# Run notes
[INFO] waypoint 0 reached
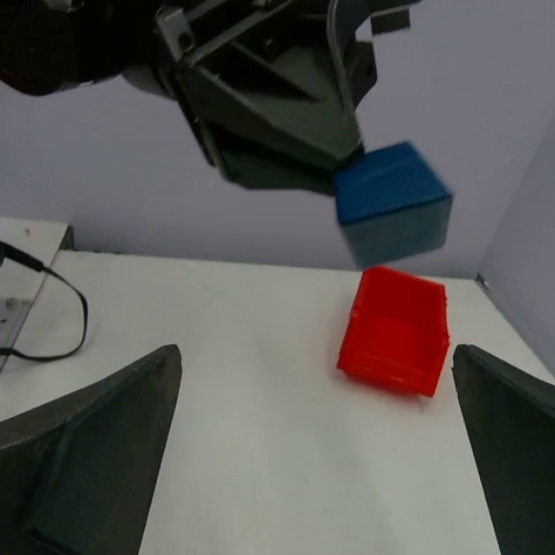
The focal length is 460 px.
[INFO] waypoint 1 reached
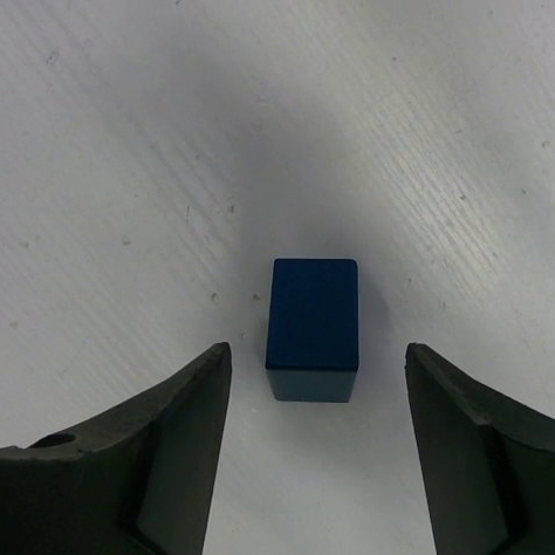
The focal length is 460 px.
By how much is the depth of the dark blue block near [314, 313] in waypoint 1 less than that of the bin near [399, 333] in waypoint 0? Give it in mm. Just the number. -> 492
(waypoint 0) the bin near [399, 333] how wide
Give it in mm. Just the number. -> 119
